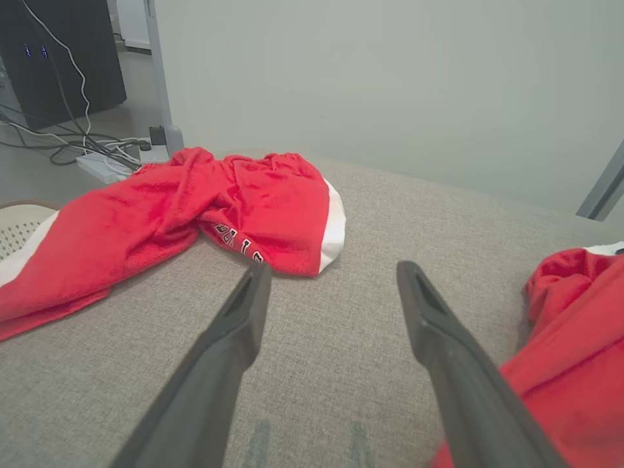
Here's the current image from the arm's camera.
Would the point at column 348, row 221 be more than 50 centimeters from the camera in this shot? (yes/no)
No
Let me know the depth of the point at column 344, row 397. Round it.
17 centimeters
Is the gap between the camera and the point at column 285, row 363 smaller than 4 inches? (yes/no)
No
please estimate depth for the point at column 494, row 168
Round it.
64 centimeters
